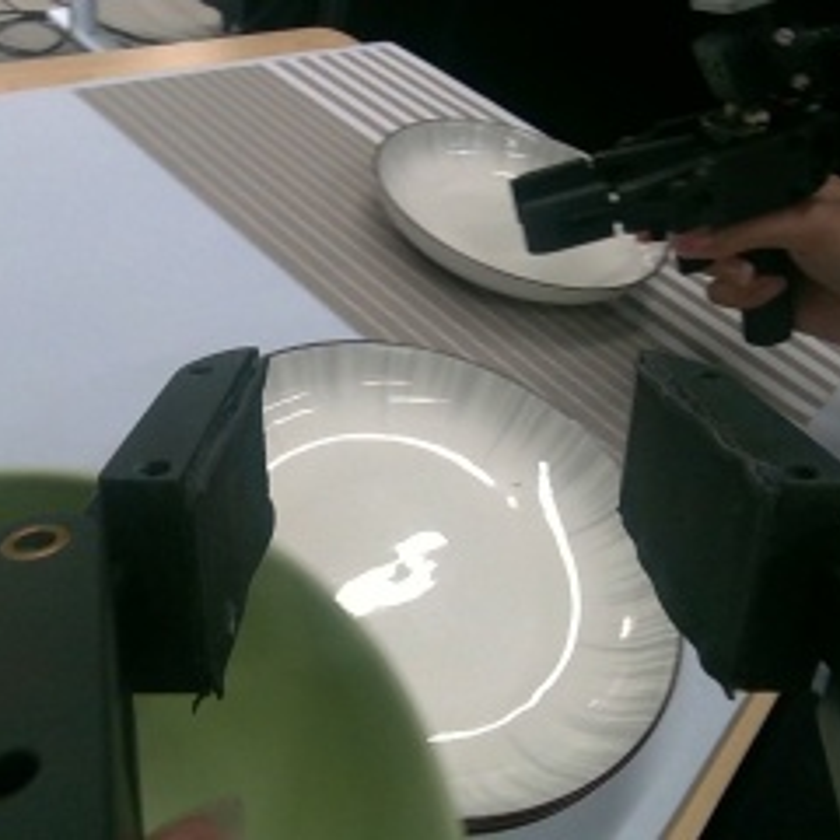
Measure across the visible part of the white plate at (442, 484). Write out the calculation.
Actual size ≈ 17.5 cm
Opposite edges: (337, 345), (621, 758)
Apparent size = √((621 - 337)² + (758 - 345)²) = 501 px
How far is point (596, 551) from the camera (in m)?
0.283
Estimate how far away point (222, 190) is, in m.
0.434
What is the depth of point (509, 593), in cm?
27.3
